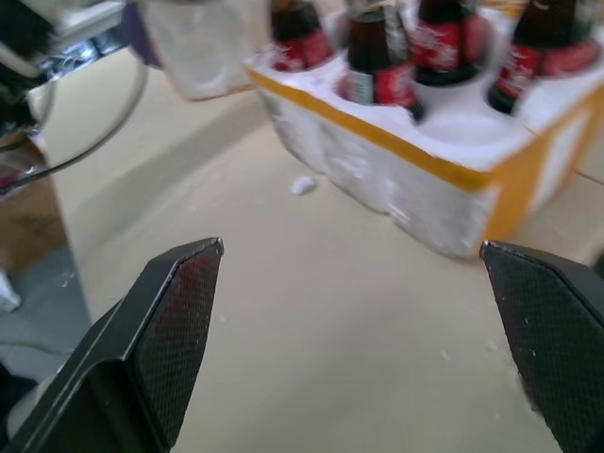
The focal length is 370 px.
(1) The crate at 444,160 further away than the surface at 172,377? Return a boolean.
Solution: True
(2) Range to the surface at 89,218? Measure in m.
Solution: About 0.411 m
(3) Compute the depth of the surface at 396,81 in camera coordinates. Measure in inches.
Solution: About 10.1 in
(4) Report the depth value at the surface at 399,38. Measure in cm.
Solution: About 25.0 cm
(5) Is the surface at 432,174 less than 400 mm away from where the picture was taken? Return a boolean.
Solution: True
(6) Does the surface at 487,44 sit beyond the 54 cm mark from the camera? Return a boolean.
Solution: False
